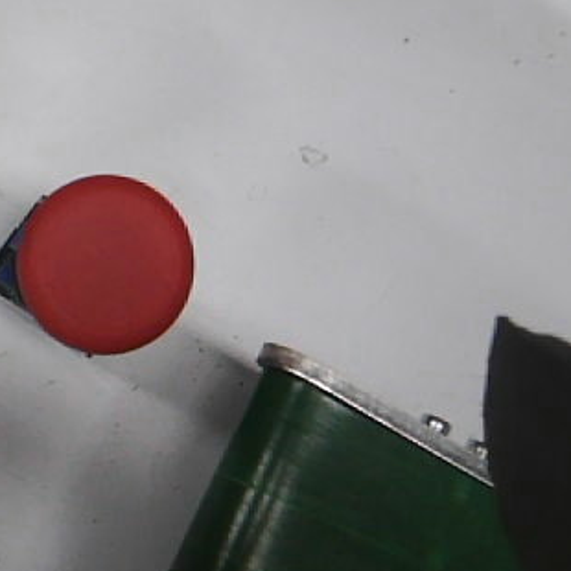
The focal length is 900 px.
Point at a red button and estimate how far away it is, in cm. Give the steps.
Pixel: (104, 258)
Endpoints: (104, 175), (104, 352)
Span in pixels = 352 - 175 = 177 px
Actual span ≈ 3.8 cm
Depth = focal length × actual span / span in pixels = 900 × 3.8 / 177 = 19.3 cm
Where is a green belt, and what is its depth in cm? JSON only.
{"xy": [345, 547], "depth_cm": 20.1}
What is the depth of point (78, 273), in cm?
19.1
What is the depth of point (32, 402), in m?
0.255
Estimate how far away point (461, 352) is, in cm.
29.4
